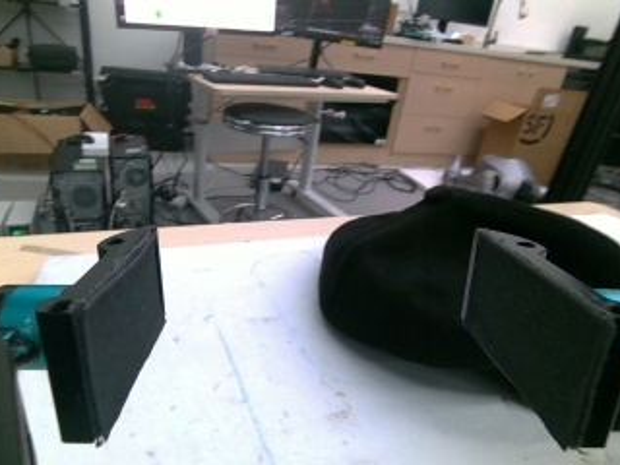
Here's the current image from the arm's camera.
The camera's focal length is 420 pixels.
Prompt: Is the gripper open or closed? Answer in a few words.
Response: Open, with the jaws apart

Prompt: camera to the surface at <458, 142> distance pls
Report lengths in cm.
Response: 312.3 cm.

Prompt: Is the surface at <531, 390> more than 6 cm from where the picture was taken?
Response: Yes.

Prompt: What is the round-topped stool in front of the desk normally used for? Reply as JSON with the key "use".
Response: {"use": "sitting on"}

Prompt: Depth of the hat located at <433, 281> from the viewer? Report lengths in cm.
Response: 29.4 cm.

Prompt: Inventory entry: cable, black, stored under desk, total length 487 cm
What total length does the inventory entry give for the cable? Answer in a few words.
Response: 487 cm

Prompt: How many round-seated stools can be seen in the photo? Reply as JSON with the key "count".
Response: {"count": 1}

